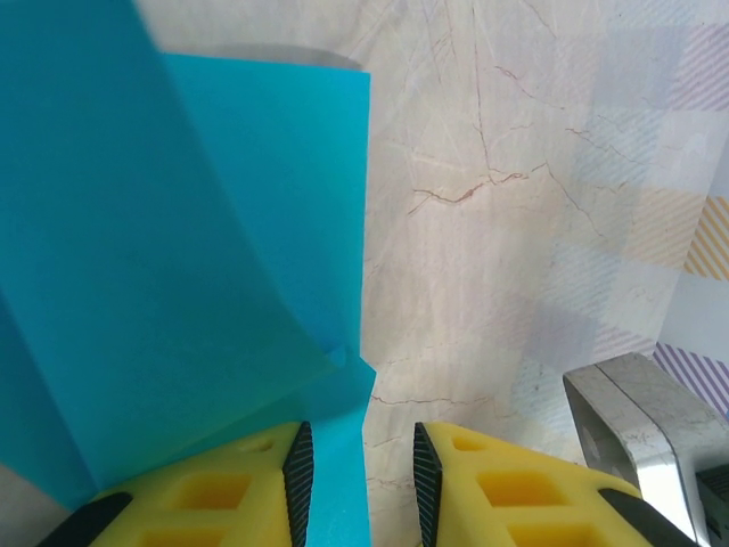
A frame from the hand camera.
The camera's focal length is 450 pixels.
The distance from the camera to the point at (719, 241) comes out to 48.0 cm.
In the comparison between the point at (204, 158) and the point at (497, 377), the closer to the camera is the point at (204, 158).
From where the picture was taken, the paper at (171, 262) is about 6.2 cm away.
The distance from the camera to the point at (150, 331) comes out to 6.3 cm.
